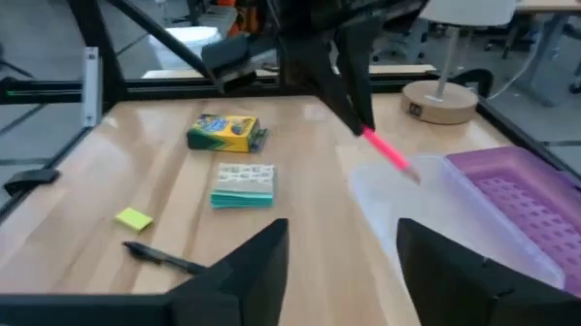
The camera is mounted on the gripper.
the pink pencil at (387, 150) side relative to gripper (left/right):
right
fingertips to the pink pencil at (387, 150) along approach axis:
10.5 centimeters
